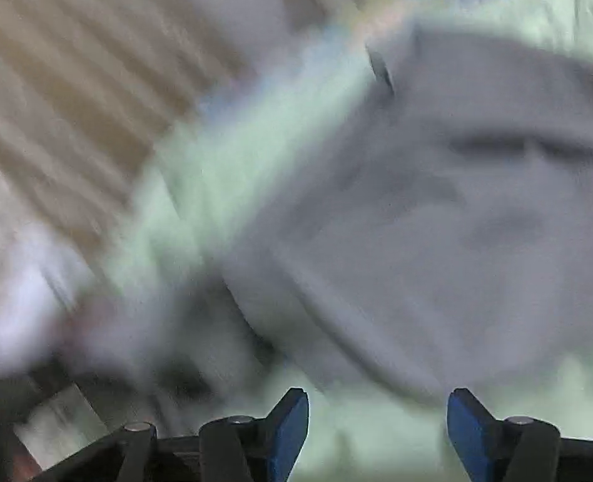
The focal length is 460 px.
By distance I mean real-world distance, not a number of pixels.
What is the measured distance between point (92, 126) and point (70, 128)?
0.240ft

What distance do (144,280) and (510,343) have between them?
425mm

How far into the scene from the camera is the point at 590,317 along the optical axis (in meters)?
0.19

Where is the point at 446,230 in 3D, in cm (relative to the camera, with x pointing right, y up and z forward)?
(9.2, 0.7, 28.1)

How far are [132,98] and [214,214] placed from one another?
1.08m

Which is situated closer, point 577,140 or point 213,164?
point 577,140

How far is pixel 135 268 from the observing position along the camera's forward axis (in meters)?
0.53

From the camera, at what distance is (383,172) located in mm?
360

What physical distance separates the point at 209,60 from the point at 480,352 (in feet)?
5.26

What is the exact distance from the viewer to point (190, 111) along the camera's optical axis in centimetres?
154.3

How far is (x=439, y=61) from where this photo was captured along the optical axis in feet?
1.28

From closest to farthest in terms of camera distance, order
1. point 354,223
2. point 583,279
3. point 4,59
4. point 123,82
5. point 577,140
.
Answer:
point 583,279
point 577,140
point 354,223
point 4,59
point 123,82

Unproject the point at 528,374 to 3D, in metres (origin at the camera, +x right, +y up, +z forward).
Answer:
(0.107, -0.062, 0.194)

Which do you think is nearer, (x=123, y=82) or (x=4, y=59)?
(x=4, y=59)

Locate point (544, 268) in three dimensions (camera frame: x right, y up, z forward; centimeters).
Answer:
(12.7, -1.2, 21.8)

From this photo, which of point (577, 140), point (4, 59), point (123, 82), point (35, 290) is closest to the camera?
point (577, 140)

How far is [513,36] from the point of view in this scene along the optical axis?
0.34 m

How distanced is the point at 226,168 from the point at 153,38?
3.868 feet

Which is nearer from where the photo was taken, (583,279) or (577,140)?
(583,279)

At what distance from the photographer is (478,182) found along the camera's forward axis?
0.29 metres

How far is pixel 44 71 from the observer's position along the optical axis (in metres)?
1.20

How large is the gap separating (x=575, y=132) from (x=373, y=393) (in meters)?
0.20

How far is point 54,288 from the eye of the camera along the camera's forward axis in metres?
0.50
